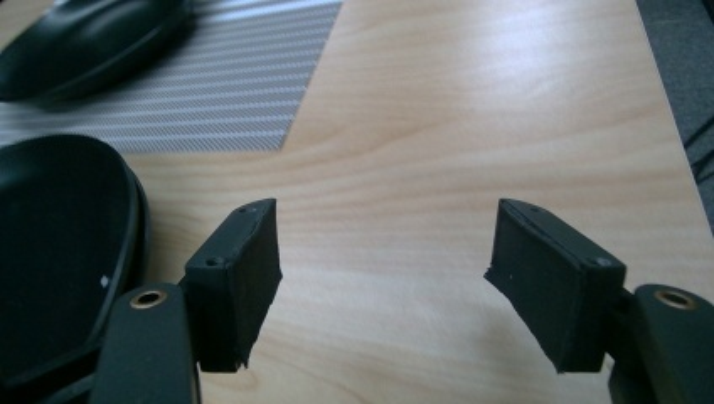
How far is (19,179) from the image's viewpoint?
21.7cm

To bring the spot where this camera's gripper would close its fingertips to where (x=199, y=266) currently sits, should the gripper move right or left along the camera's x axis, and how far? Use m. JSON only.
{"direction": "left", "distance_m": 0.038}

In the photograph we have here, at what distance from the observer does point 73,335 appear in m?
0.165

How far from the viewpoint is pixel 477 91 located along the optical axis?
0.624ft

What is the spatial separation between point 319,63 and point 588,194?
17.8 cm

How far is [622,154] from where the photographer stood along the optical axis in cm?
14.8

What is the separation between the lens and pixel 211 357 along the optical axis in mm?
74

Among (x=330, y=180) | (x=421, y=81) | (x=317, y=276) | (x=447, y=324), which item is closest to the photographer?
(x=447, y=324)

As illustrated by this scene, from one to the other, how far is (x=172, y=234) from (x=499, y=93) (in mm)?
184

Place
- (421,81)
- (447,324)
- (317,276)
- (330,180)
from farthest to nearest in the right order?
1. (421,81)
2. (330,180)
3. (317,276)
4. (447,324)

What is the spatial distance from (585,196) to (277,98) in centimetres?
17.9

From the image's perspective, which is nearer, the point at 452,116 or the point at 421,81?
the point at 452,116

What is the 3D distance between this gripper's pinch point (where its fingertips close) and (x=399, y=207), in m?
0.052

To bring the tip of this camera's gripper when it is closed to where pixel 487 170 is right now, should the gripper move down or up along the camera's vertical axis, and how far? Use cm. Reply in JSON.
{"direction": "up", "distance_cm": 2.0}

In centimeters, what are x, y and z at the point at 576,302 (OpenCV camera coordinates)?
(4.2, 1.9, 6.9)

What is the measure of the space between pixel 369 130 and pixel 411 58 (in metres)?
0.060

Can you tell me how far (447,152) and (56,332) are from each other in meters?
0.200

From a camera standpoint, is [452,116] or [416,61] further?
[416,61]

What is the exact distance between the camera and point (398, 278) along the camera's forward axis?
145 mm

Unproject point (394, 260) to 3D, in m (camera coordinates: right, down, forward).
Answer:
(0.016, 0.024, 0.150)

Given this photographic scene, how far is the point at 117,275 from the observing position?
0.376ft

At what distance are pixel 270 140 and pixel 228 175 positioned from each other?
0.103ft

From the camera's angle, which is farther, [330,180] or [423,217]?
[330,180]

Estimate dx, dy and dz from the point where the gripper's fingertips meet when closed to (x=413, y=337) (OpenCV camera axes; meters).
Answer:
(0.012, 0.042, 0.019)

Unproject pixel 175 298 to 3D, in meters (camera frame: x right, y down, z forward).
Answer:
(-0.033, 0.018, 0.066)

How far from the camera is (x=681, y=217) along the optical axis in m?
0.129

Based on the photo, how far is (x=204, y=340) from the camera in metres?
0.073
